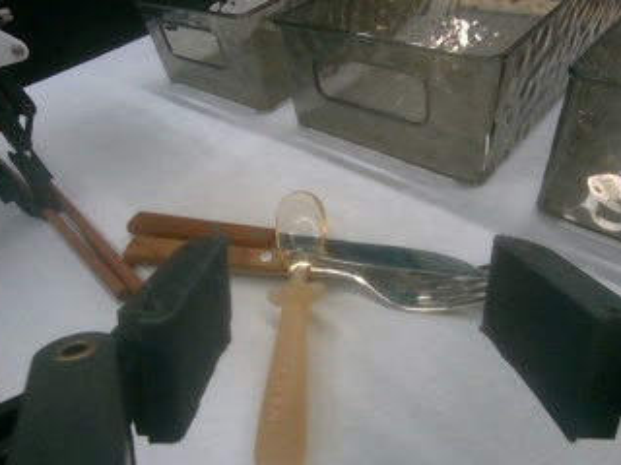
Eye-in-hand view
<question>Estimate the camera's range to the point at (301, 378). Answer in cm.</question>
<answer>roughly 15.9 centimeters</answer>
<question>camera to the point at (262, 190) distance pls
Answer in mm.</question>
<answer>roughly 274 millimeters</answer>
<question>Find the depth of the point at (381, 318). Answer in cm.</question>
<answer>roughly 19.2 centimeters</answer>
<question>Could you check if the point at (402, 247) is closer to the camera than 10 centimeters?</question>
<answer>no</answer>
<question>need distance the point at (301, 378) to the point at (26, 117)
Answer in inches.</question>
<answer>roughly 9.7 inches</answer>
